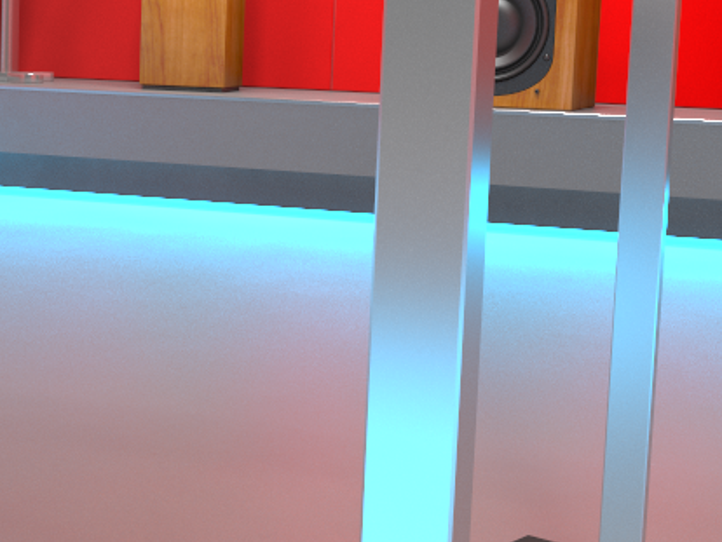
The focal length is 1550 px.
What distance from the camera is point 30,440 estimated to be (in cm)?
140

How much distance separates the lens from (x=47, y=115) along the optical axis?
343cm

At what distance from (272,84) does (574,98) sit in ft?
3.49

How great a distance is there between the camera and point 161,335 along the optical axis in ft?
6.32

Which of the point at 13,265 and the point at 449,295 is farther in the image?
the point at 13,265

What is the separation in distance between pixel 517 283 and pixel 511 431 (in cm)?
99

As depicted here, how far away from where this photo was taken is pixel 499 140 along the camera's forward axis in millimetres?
3152

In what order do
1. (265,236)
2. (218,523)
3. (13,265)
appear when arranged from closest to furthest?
(218,523), (13,265), (265,236)

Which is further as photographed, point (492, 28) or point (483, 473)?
point (483, 473)

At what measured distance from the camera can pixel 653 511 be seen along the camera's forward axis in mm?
1288

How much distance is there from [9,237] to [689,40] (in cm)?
183

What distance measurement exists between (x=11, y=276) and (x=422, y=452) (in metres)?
2.01

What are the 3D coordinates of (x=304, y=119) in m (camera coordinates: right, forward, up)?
(-0.12, 3.26, 0.32)

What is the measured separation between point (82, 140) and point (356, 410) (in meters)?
1.98

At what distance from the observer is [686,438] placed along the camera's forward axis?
1.54m

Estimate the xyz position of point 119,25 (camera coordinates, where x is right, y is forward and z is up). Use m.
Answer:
(-0.67, 4.21, 0.68)

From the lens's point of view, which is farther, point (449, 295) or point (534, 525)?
point (534, 525)

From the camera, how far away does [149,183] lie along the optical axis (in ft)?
11.8

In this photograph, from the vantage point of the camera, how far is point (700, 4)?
3.77 metres

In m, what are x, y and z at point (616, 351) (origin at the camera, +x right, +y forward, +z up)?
(0.15, 0.92, -0.05)

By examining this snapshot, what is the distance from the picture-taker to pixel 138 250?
8.83 feet

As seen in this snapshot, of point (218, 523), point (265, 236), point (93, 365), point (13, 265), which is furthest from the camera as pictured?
point (265, 236)

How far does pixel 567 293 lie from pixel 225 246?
677 mm
